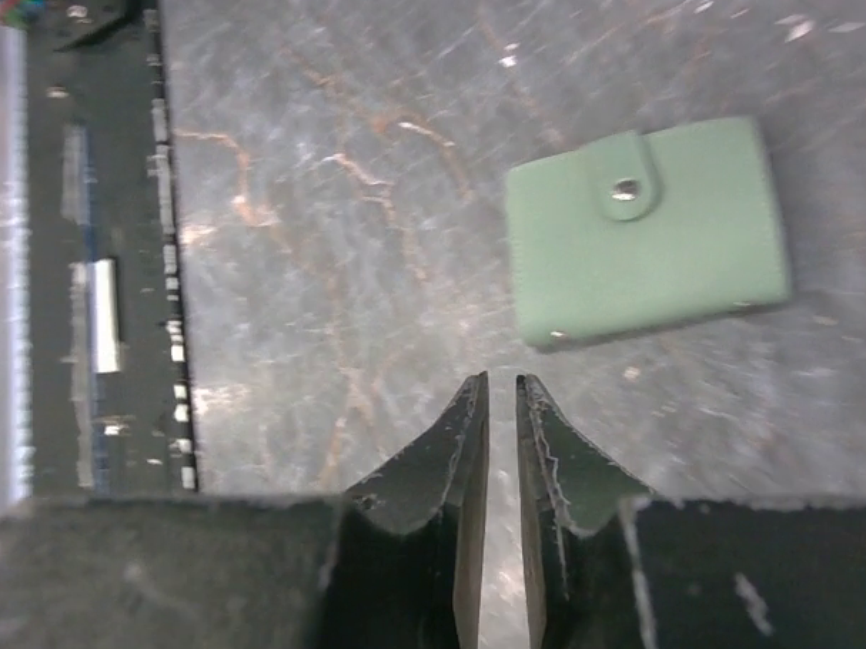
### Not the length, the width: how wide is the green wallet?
10.6 cm

